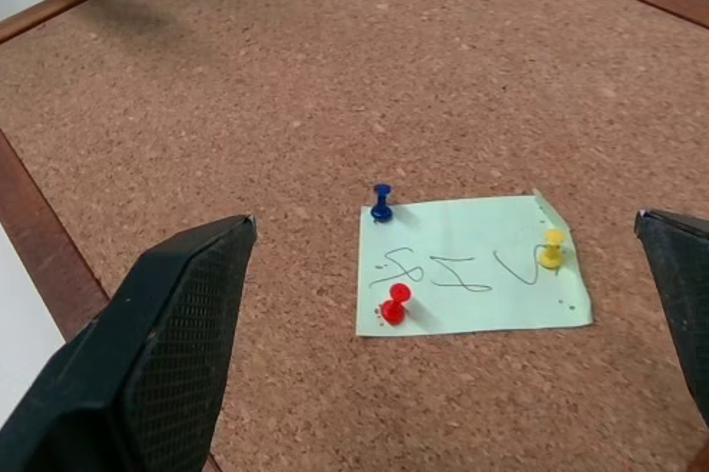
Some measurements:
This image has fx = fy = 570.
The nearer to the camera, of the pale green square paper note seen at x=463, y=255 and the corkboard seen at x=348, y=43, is the pale green square paper note.
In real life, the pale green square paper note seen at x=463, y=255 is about 72mm long.
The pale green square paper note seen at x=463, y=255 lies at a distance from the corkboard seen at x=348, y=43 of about 126mm.
